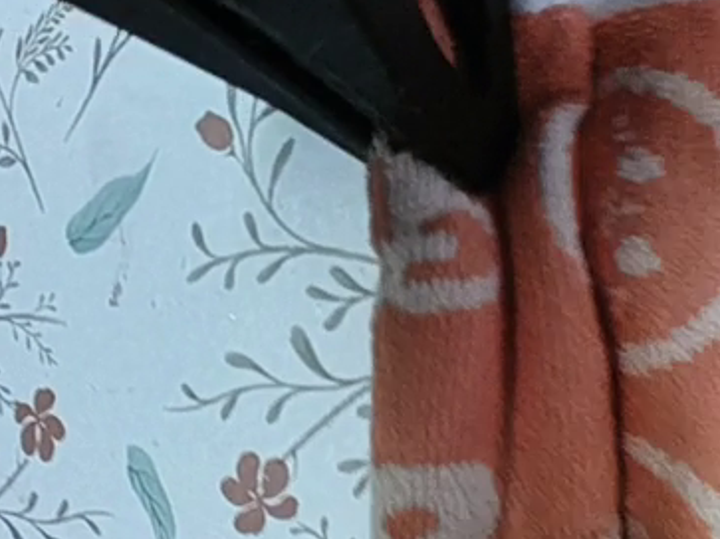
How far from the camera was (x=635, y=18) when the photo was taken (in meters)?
0.10

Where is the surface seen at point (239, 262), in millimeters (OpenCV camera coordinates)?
(-25, -1, 139)

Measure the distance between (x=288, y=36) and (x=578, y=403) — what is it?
66 millimetres

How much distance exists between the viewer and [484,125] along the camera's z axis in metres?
0.10

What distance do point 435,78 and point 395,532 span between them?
0.214 feet

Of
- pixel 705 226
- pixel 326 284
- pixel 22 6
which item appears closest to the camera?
pixel 705 226

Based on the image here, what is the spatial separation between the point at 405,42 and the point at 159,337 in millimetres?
95

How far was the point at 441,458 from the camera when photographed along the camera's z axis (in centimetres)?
9.6

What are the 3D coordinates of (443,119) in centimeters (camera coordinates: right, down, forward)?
(1.1, -2.0, 8.9)

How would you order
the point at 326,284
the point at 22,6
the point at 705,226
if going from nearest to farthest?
the point at 705,226 → the point at 326,284 → the point at 22,6

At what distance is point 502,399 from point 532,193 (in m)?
0.03

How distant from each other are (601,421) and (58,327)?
0.12m

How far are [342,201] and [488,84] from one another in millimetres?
43

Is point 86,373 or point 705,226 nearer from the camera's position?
point 705,226

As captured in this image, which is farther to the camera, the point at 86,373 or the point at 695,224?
the point at 86,373

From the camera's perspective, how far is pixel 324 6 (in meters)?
0.07

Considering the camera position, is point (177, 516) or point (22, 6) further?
point (22, 6)

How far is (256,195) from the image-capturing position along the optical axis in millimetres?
139

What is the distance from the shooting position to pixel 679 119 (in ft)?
0.32

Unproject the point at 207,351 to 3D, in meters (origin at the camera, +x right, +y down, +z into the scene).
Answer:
(-0.032, 0.018, 0.141)

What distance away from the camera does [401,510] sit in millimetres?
96

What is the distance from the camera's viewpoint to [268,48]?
0.09 meters

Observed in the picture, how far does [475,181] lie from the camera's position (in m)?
0.10
